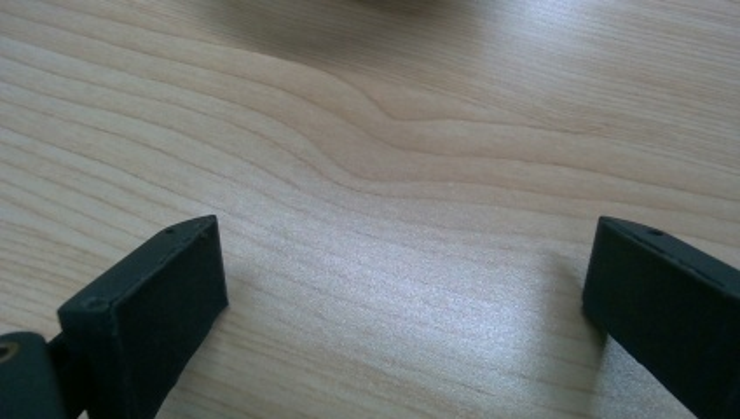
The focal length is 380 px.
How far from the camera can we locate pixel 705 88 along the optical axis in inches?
5.10

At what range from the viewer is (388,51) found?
0.14 meters

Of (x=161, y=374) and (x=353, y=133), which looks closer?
(x=161, y=374)

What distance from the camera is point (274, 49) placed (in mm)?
138

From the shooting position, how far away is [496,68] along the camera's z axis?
0.13m

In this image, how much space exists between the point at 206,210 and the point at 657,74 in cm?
15.8

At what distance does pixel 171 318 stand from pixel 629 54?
0.542 ft

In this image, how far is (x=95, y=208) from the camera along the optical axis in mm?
110

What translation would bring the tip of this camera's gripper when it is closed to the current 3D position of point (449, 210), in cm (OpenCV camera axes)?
(1.4, -0.6, -0.3)

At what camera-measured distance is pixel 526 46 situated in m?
0.14

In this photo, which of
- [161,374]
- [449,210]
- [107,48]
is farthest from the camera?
[107,48]

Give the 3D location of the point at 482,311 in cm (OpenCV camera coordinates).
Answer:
(2.9, 2.6, 9.7)

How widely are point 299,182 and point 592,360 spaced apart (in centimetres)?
9.0

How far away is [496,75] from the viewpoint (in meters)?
0.13

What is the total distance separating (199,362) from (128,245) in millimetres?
40

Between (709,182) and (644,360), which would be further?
(709,182)

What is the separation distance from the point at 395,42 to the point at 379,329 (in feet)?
0.34

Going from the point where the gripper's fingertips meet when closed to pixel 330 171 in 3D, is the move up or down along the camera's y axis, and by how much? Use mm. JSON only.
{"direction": "up", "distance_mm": 18}

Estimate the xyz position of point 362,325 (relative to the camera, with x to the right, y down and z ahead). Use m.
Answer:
(-0.002, 0.029, 0.095)

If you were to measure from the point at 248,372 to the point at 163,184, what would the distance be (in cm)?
6.1

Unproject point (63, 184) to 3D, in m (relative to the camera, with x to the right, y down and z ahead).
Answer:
(-0.092, -0.007, 0.113)

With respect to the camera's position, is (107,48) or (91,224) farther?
(107,48)

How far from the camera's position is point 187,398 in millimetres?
88

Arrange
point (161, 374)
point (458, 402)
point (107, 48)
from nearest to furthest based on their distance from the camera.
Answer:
point (161, 374), point (458, 402), point (107, 48)

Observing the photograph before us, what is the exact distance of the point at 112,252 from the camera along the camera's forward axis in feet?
0.34

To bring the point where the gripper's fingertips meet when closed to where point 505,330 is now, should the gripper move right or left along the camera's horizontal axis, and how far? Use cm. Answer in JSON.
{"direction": "right", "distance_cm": 2.5}

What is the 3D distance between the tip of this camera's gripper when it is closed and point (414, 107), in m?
0.04
